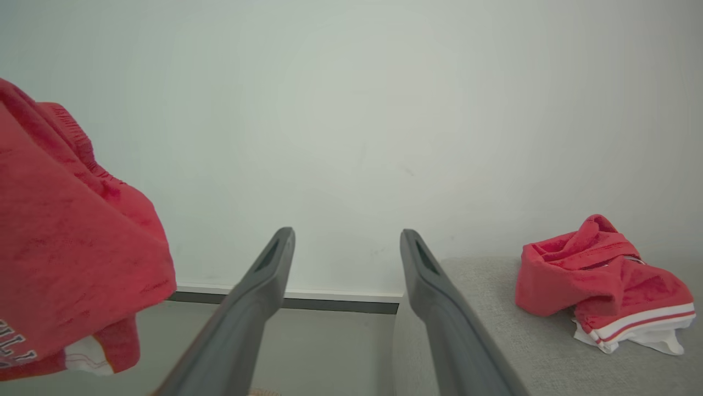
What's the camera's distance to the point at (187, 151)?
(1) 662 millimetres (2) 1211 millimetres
(1) 662 millimetres

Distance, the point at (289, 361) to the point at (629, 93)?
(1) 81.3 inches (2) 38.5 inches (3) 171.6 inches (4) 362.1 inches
(2) 38.5 inches

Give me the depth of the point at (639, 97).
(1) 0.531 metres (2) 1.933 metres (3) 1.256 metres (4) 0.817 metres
(1) 0.531 metres

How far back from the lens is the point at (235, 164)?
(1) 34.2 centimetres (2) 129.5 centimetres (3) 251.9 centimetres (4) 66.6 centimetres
(4) 66.6 centimetres

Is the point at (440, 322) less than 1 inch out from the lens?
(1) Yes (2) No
(2) No

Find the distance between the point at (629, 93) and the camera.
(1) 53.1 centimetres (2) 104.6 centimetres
(1) 53.1 centimetres

